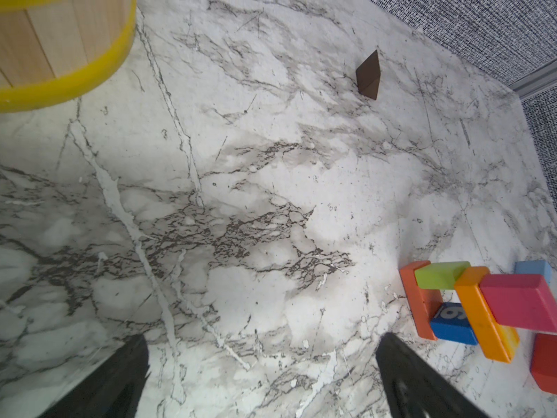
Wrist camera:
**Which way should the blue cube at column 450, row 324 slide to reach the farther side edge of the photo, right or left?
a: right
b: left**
b

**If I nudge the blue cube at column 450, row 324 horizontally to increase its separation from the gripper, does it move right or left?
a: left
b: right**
b

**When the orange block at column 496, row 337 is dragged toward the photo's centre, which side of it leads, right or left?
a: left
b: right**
a

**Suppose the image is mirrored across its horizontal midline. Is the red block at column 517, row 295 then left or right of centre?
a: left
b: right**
b

